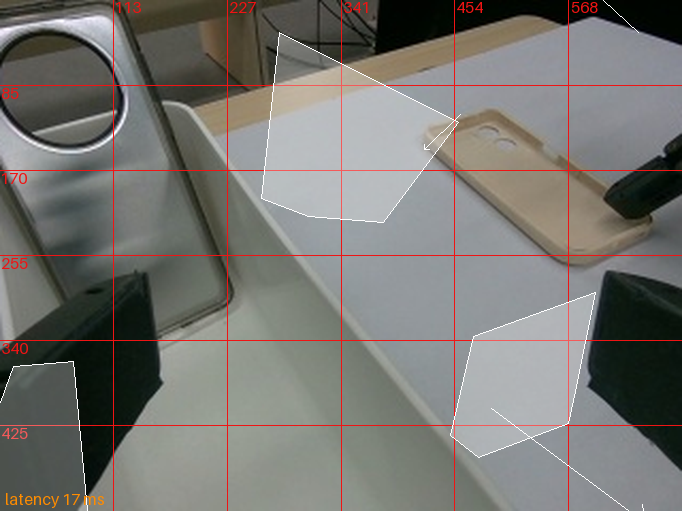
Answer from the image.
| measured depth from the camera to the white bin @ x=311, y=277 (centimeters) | 15.5 |
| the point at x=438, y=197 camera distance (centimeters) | 33.9 |
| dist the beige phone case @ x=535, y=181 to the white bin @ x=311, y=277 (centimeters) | 25.7 |
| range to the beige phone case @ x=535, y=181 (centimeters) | 34.9 |
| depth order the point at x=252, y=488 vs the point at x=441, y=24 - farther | point at x=441, y=24 |
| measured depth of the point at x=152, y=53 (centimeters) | 212.1 |
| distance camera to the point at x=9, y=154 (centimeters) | 20.4 |
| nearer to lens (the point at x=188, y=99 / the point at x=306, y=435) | point at x=306, y=435 |
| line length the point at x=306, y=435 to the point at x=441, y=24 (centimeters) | 149.9 |
